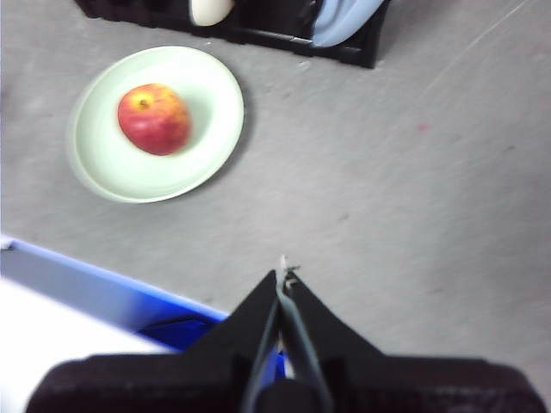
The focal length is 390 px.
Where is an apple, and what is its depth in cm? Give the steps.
Location: (153, 116)
Edges: (132, 142), (177, 96)
Apparent size = √((177 - 132)² + (142 - 96)²) = 64 px
Actual size ≈ 6.7 cm
Distance = focal length × actual size / apparent size = 390 × 6.7 / 64 = 40.8 cm
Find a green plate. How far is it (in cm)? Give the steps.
Location: (121, 172)
Edges: (69, 124), (242, 124)
Apparent size = 242 - 69 = 173 px
Actual size ≈ 20.2 cm
Distance = focal length × actual size / apparent size = 390 × 20.2 / 173 = 45.5 cm
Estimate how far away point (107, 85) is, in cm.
47.2
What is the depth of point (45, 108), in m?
0.493
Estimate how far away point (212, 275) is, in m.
0.402
